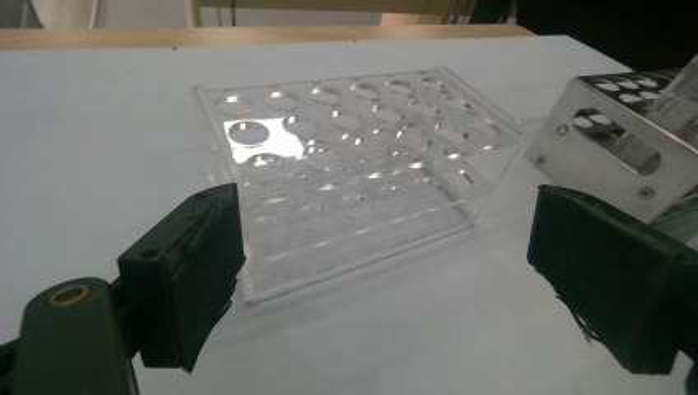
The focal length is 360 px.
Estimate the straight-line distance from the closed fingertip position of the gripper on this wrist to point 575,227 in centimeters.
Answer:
5.3

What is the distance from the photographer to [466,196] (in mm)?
252

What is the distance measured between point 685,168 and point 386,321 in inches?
7.82

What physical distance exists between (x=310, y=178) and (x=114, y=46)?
35.9 cm

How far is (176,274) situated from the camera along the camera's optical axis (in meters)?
0.06

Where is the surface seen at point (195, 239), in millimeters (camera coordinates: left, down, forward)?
(31, 8, 71)

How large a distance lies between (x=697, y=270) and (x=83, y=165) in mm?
277

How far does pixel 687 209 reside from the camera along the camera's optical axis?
0.851ft

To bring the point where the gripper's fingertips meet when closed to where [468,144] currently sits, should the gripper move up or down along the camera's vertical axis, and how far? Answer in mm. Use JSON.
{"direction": "up", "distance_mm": 34}

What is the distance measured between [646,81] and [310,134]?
27.9 centimetres

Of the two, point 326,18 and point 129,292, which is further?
point 326,18

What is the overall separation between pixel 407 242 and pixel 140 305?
0.558ft

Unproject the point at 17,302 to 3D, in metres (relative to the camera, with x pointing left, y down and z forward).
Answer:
(0.147, 0.046, 0.157)

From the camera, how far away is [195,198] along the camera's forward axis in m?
0.09

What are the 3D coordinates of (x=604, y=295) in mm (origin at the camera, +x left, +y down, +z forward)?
(-56, 21, 77)

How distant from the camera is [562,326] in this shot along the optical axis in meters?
0.19

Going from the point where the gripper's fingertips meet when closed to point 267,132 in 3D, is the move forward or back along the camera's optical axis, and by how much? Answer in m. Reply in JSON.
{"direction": "forward", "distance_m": 0.044}

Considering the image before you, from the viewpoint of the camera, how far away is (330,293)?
0.18 m

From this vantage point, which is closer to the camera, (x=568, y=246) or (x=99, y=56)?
(x=568, y=246)

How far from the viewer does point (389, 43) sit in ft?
1.44

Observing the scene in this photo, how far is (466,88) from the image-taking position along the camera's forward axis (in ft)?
0.72

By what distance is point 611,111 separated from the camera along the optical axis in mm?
239

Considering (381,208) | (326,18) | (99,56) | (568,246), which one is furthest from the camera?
(326,18)

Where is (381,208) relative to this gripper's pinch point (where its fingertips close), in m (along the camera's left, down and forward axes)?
(-0.007, -0.002, 0.076)

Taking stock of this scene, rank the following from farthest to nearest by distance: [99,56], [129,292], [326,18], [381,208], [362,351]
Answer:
[326,18], [99,56], [381,208], [362,351], [129,292]

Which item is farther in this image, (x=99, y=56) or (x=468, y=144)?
(x=99, y=56)
